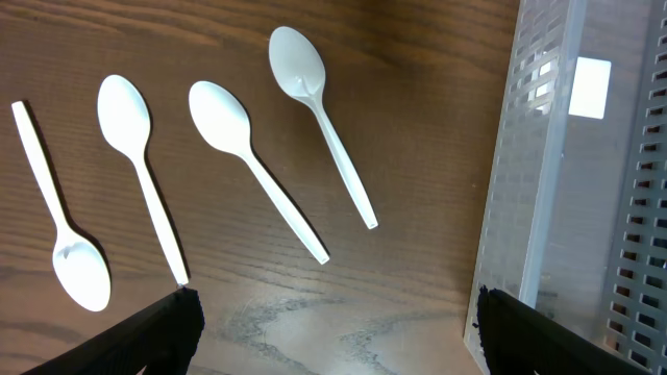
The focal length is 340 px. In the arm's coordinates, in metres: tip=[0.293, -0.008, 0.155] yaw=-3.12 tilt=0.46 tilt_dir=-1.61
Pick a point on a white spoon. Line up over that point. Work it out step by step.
White spoon: pixel (221, 119)
Spot straight below the gripper: (328, 232)
Error right in the image ≈ -0.082 m
Error up in the image ≈ 0.086 m
Image right, in the arm's axes = (cos(yaw), sin(yaw)) = (cos(-3.12), sin(-3.12)) = (-1.000, -0.022)
Image up, in the arm's axes = (-sin(yaw), cos(yaw)) = (0.022, -1.000)
Move = error right × image right + error up × image up = -0.082 × (-1.000, -0.022) + 0.086 × (0.022, -1.000) = (0.084, -0.084) m
New position = tip + move = (0.293, -0.008) + (0.084, -0.084) = (0.377, -0.092) m
Length of the move = √(0.084² + (-0.084)²) = 0.119 m
Lined up already (within 0.02 m)? 0.119 ≥ 0.02, so no
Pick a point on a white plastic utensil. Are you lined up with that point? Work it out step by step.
White plastic utensil: pixel (123, 116)
Spot straight below the gripper: (328, 232)
Error right in the image ≈ -0.156 m
Error up in the image ≈ 0.087 m
Image right, in the arm's axes = (cos(yaw), sin(yaw)) = (cos(-3.12), sin(-3.12)) = (-1.000, -0.022)
Image up, in the arm's axes = (-sin(yaw), cos(yaw)) = (0.022, -1.000)
Move = error right × image right + error up × image up = -0.156 × (-1.000, -0.022) + 0.087 × (0.022, -1.000) = (0.158, -0.084) m
New position = tip + move = (0.293, -0.008) + (0.158, -0.084) = (0.451, -0.092) m
Length of the move = √(0.158² + (-0.084)²) = 0.179 m
Lined up (within 0.02 m)? 0.179 ≥ 0.02, so no
